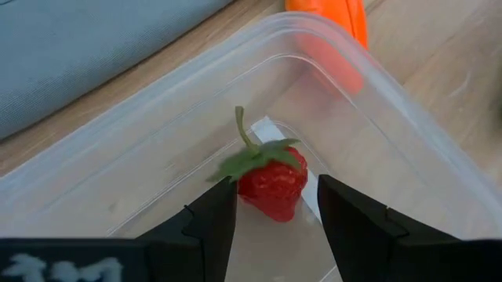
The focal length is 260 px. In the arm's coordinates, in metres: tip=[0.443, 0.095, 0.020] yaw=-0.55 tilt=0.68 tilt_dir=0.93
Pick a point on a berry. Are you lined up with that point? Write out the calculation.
Berry: pixel (270, 184)
Going straight down, the gripper lands at: (277, 185)
Offset right in the picture ≈ -0.003 m
Offset up in the picture ≈ -0.001 m
Picture right, in the arm's axes = (cos(yaw), sin(yaw)) = (cos(-0.55), sin(-0.55)) = (0.853, -0.523)
Picture up, in the arm's axes = (-sin(yaw), cos(yaw)) = (0.523, 0.853)
Move = offset right × picture right + offset up × picture up = -0.003 × (0.853, -0.523) + (-0.001) × (0.523, 0.853) = (-0.003, 0.001) m
New position = tip + move = (0.443, 0.095) + (-0.003, 0.001) = (0.440, 0.096) m
Distance to move = √((-0.003)² + 0.001²) = 0.003 m
Lined up (within 0.02 m)? 0.003 < 0.02, so yes
